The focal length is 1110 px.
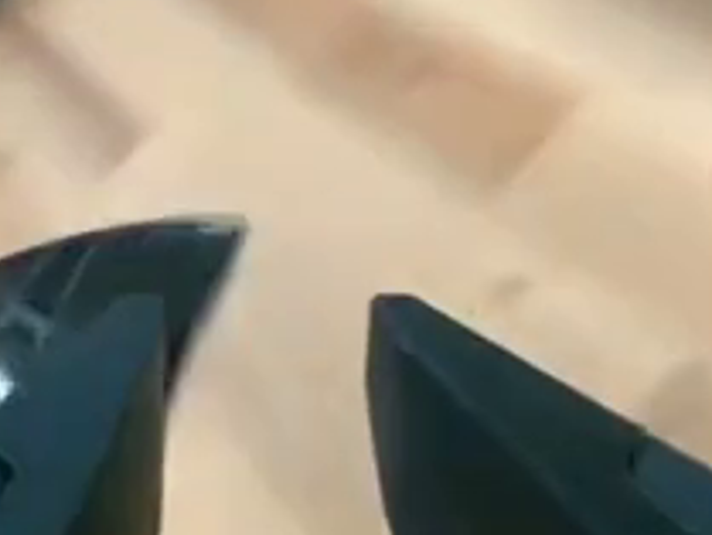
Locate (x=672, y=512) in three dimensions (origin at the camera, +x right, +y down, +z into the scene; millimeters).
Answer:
(18, 14, 70)

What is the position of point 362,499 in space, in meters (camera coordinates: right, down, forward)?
(0.000, 0.059, 0.293)

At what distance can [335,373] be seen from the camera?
12.52 inches

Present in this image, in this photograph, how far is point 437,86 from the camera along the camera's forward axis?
1.158 feet

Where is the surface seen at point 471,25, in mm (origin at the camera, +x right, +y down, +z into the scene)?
(36, -78, 359)

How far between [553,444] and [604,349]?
0.21 m

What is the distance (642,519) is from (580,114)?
26.0 centimetres

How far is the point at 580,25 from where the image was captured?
0.34 m

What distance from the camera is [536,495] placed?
7.3cm

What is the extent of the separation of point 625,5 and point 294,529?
175mm

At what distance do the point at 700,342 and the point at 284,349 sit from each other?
4.65 inches

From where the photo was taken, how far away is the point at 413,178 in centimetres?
33.9

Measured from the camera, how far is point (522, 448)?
7.7cm

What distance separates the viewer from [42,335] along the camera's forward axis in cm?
19.3

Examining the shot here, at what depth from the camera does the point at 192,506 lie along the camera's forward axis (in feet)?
1.05

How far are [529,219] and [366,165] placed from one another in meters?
0.06

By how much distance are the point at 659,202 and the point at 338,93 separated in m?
0.13

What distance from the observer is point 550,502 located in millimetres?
71
